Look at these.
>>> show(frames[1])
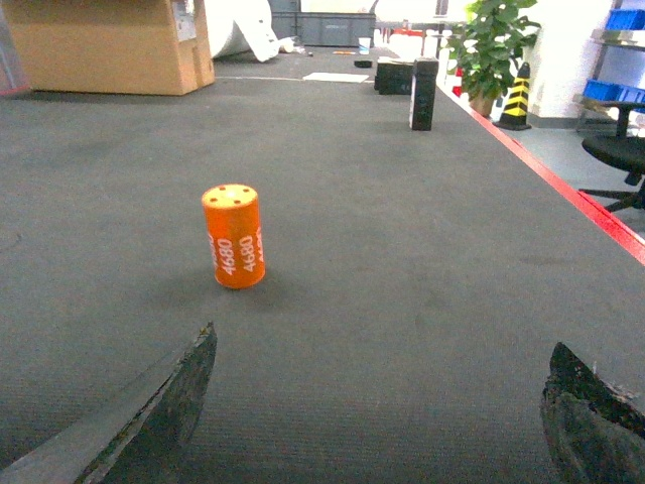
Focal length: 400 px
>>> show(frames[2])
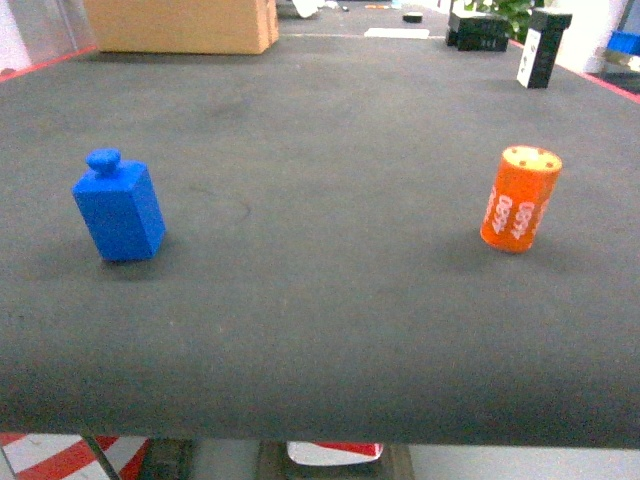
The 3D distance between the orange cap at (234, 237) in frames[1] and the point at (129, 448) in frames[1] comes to 27.0cm.
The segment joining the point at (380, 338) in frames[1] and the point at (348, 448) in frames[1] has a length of 8.9cm.
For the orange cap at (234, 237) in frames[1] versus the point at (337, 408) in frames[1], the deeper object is the orange cap at (234, 237) in frames[1].
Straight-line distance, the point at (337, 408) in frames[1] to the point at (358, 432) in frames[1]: 2.0cm.
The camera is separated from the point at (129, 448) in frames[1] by 6.7cm.
